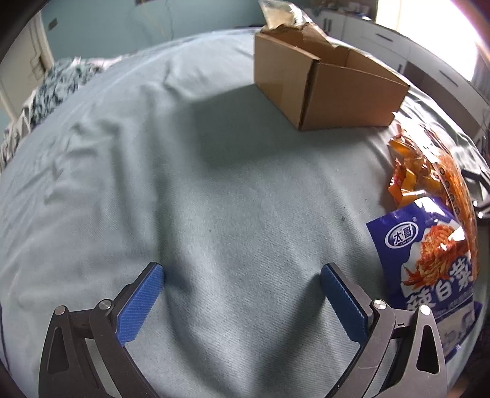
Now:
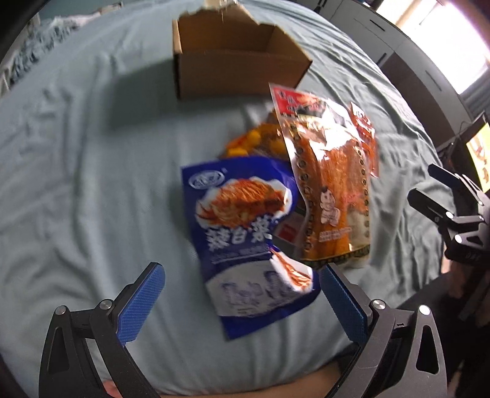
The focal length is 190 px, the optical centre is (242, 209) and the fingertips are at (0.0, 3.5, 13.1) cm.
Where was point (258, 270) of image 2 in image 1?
[460, 315]
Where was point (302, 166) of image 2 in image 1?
[452, 200]
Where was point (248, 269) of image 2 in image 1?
[450, 320]
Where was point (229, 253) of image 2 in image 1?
[437, 311]
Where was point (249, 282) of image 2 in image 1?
[448, 332]
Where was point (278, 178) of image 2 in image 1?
[451, 217]
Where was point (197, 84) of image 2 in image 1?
[325, 107]
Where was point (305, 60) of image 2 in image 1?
[404, 84]
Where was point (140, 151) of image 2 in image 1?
[282, 202]
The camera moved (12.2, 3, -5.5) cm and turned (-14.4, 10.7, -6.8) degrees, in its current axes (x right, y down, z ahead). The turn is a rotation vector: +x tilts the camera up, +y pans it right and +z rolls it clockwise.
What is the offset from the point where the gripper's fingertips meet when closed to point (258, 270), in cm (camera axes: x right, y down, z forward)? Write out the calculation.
In image 1: (460, 315)
Lens distortion: too large to triangulate
Estimated depth ≈ 14.8 cm
Right of the camera ≈ 1.3 cm
Down from the camera ≈ 4.9 cm
From the fingertips = (right, down, depth) - fingertips = (1.3, 4.9, 14.8) - (0.0, 3.5, 13.1) = (1.3, 1.4, 1.7) cm
Between the fingers? no
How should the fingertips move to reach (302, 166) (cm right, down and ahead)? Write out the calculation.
In image 1: (452, 200)
Lens distortion: too large to triangulate
Estimated depth ≈ 17.6 cm
Right of the camera ≈ 5.8 cm
Down from the camera ≈ -4.2 cm
From the fingertips = (right, down, depth) - fingertips = (5.8, -4.2, 17.6) - (0.0, 3.5, 13.1) = (5.8, -7.7, 4.5) cm
Between the fingers? no
